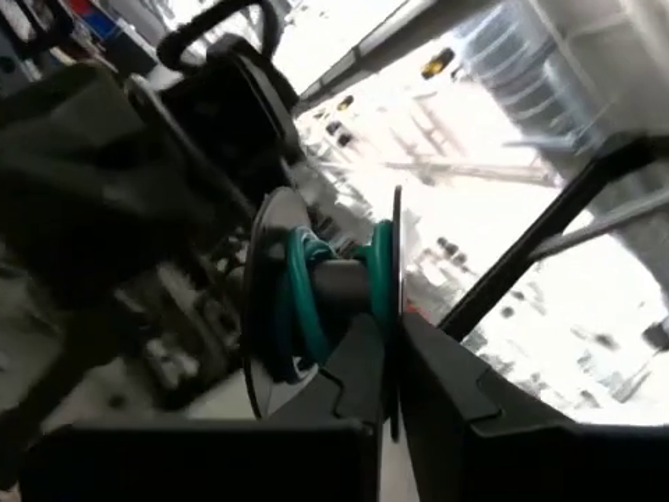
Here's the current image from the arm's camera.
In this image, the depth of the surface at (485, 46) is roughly 2.477 m.
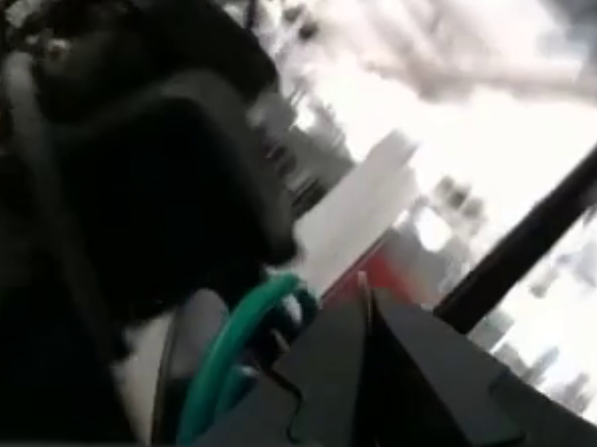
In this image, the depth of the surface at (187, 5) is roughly 0.197 m.
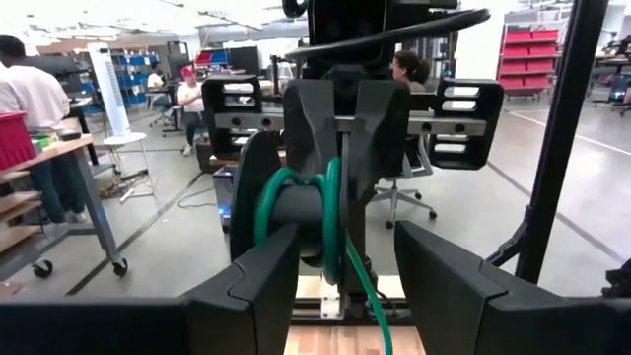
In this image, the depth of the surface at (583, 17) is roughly 0.494 m.
